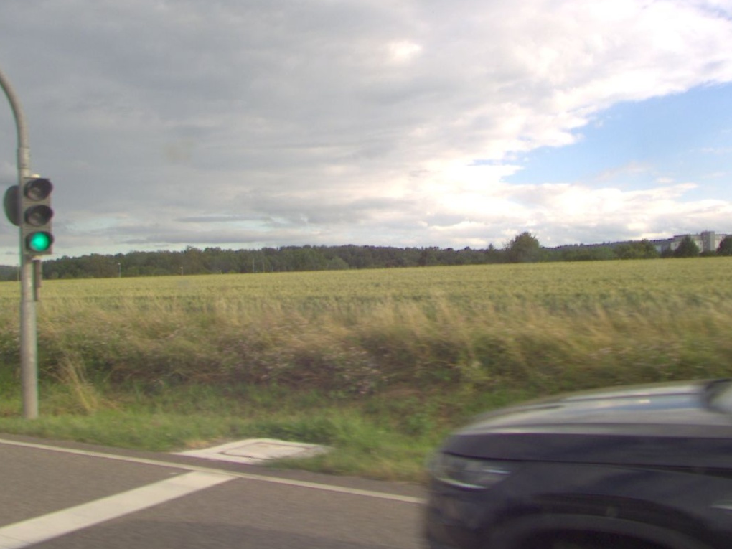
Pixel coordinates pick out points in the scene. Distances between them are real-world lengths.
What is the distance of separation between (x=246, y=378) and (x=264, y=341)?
76 centimetres

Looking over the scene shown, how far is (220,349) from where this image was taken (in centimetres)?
1299

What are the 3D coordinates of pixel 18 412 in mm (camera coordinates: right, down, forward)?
(-5605, 2133, 11114)

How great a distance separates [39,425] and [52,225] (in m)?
3.09

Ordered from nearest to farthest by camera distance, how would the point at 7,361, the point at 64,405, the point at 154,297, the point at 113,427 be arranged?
the point at 113,427 → the point at 64,405 → the point at 7,361 → the point at 154,297

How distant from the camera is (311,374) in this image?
11.6m

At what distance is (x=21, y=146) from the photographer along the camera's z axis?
1050 centimetres

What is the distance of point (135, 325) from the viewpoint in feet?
49.3

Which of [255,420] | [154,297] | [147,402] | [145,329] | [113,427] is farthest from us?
[154,297]

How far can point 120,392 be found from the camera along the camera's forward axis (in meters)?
13.2

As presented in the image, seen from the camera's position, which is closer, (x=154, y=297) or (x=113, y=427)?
(x=113, y=427)

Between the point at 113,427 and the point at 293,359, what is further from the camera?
the point at 293,359

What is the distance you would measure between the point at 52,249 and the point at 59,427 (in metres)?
2.95

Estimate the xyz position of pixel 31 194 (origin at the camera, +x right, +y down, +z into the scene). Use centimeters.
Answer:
(-497, -113, 1035)

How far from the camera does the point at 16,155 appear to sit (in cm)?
1041

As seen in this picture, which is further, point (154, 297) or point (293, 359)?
point (154, 297)

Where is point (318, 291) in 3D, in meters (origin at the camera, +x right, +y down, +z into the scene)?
(-1.60, 0.55, 22.76)

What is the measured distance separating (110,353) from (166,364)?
1465 millimetres

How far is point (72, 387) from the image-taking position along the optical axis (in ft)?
45.0

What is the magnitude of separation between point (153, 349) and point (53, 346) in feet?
10.3

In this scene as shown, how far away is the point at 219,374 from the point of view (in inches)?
487

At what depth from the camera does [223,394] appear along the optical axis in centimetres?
1199

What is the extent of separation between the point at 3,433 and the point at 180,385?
4.21 meters
